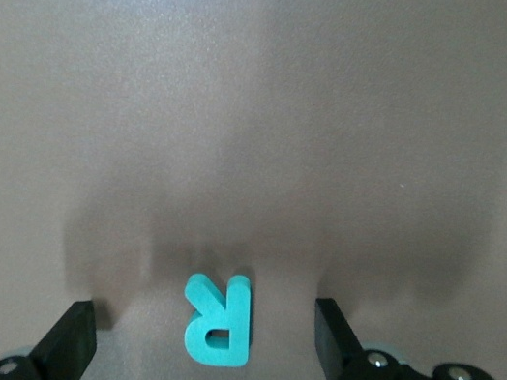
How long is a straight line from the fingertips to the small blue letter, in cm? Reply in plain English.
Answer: Something like 2.1cm.
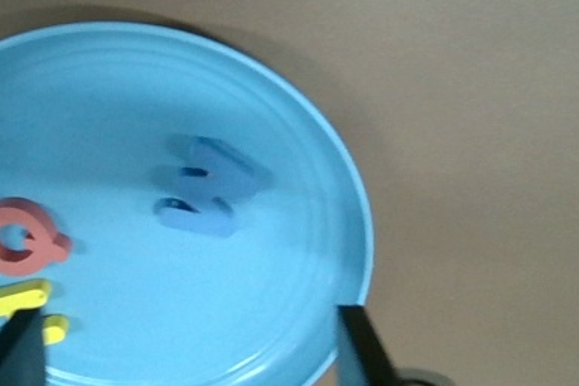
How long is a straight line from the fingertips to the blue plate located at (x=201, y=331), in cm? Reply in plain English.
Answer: Something like 10.3cm.
